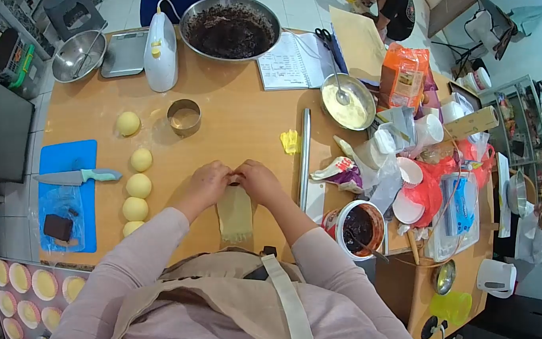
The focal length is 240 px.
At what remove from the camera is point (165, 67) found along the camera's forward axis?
0.53 metres

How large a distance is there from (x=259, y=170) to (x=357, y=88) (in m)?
0.40

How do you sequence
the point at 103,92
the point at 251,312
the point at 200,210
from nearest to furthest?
the point at 251,312
the point at 200,210
the point at 103,92

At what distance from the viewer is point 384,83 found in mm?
649

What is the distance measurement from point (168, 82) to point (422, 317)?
1.12 m

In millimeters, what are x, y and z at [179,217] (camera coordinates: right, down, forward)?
(-156, 80, 393)

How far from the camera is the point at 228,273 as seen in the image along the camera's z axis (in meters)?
0.35

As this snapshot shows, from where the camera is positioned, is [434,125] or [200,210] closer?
[200,210]

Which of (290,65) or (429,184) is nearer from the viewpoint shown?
(429,184)

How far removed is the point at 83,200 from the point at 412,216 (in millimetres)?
928

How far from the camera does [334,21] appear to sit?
2.267 ft

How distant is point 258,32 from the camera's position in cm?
64.8

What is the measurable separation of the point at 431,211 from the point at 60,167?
107.6 centimetres

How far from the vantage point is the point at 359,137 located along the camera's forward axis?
689 mm

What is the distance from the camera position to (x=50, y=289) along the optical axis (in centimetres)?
39.8

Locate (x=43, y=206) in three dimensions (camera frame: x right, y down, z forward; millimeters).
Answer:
(-612, 80, 439)

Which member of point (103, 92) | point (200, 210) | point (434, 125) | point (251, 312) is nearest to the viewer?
point (251, 312)

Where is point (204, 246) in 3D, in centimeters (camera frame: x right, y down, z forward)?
(-15.6, 18.1, 54.1)

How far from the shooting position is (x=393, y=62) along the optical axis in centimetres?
59.0

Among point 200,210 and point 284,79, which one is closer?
point 200,210

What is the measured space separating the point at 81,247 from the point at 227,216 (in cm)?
38.3

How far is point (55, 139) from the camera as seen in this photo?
48.0 centimetres

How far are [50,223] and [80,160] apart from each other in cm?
18.4
